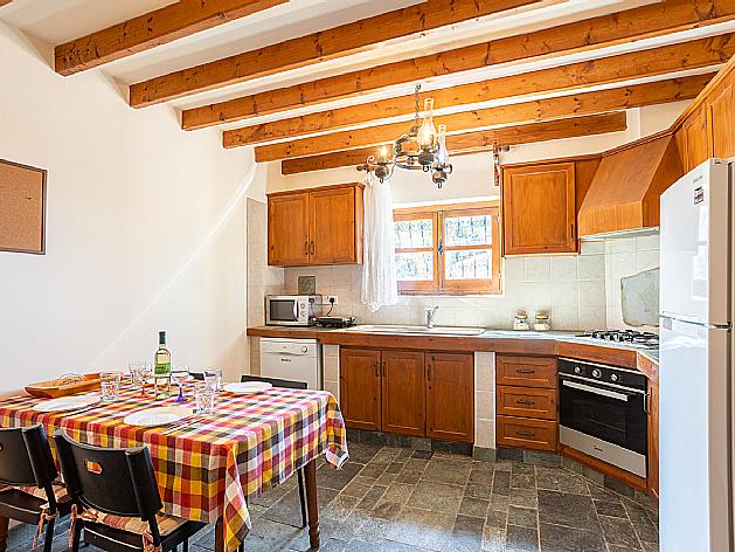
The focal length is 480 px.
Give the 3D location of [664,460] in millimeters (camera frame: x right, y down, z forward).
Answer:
(1184, 735, 1928)

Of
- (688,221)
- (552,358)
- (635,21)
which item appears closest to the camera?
(688,221)

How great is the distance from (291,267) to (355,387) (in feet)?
5.10

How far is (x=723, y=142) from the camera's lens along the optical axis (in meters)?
2.34

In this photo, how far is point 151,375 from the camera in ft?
8.89

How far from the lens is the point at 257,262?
186 inches

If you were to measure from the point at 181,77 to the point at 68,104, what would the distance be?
0.69 m

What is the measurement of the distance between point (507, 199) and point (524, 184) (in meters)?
0.17

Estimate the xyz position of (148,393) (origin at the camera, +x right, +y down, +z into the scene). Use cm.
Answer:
(-109, 59, 236)

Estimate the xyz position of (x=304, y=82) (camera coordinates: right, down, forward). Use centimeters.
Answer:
(-44, -134, 328)

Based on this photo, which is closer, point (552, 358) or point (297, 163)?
point (552, 358)

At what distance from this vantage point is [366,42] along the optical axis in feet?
8.13

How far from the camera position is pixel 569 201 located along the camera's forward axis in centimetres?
366

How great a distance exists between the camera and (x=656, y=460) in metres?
2.72

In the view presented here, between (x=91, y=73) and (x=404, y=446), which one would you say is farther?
(x=404, y=446)

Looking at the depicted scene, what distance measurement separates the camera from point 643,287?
3.58m

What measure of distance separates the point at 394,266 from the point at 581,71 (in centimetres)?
216

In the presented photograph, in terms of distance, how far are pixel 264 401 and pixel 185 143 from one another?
242 centimetres

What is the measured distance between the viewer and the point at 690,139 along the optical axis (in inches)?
111

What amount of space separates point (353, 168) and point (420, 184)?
2.30 feet

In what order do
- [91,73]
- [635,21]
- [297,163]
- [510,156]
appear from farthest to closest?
[297,163] → [510,156] → [91,73] → [635,21]

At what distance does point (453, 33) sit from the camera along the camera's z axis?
265 cm

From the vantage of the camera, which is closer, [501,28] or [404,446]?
[501,28]
